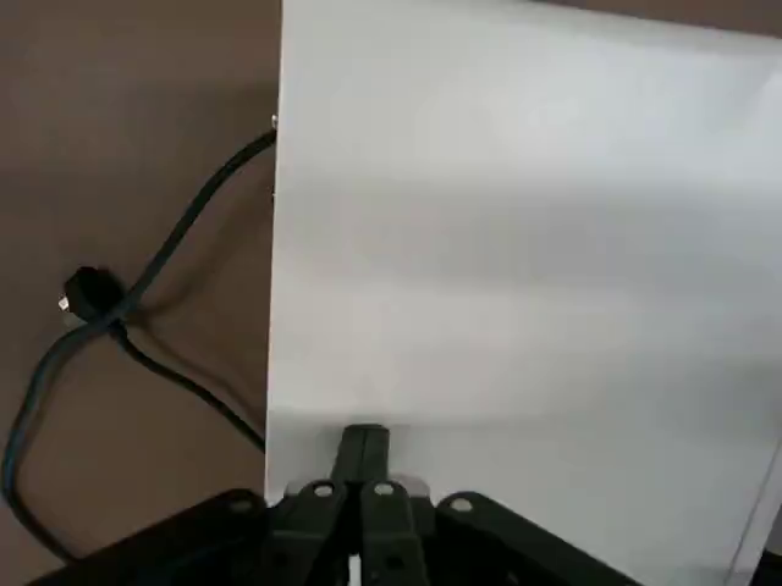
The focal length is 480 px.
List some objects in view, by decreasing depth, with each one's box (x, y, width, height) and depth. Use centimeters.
1. black cable: [109, 322, 156, 130], 33.0 cm
2. white board: [268, 0, 514, 586], 14.2 cm

